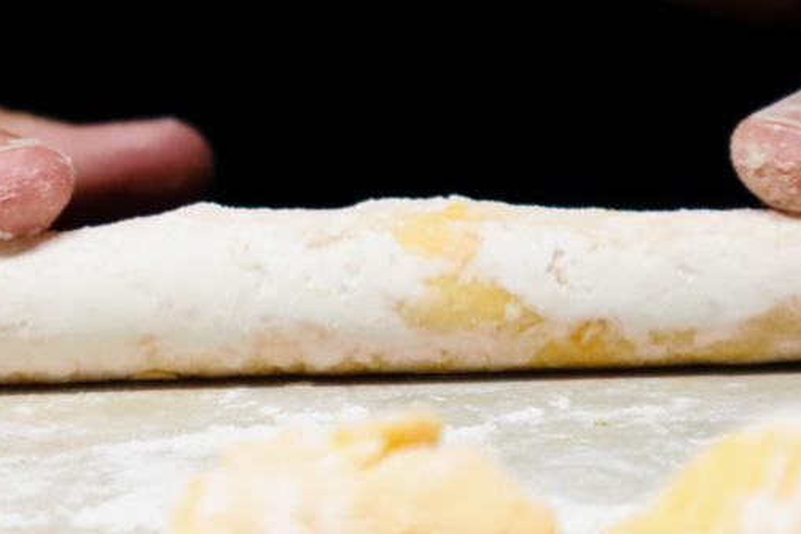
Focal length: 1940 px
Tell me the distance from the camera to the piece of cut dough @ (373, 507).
17.7 cm
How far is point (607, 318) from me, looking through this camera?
24.2 cm
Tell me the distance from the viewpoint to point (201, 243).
24.8 cm
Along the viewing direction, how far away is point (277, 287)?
24.3 cm
